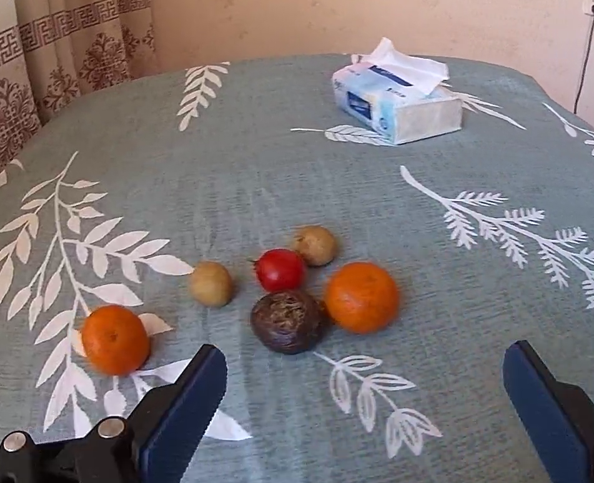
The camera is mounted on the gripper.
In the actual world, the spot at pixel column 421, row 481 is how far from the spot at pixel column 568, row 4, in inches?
59 in
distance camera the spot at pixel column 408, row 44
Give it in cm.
104 cm
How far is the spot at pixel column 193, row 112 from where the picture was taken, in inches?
17 in
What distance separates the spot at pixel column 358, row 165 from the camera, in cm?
33 cm
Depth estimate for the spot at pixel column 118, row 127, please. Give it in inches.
17 in
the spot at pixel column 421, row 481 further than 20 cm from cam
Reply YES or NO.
NO
